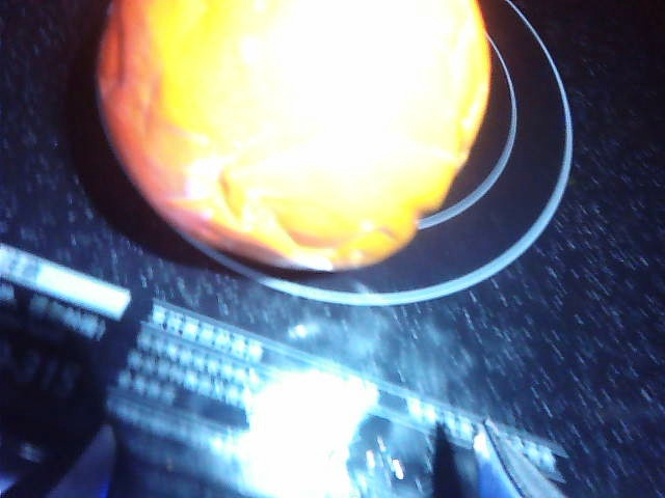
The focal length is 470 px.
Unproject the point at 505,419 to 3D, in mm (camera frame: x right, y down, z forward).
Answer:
(40, 41, 113)

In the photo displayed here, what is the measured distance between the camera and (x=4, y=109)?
11.4 cm

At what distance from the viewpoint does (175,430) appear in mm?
98

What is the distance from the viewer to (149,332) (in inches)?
4.09

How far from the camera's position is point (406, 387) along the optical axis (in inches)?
4.39

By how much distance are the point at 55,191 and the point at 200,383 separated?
56mm

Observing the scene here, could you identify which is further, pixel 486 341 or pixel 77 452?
pixel 486 341

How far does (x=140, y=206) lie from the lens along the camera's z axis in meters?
0.11

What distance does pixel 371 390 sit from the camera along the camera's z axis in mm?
109

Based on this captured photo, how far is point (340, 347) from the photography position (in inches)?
4.39

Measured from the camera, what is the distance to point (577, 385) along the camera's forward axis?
12.0 cm

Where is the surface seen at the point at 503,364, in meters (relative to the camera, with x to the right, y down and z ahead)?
(0.041, 0.029, 0.119)

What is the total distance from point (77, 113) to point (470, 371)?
11.7cm

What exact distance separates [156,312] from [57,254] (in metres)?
0.03

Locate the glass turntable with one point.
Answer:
[540, 198]
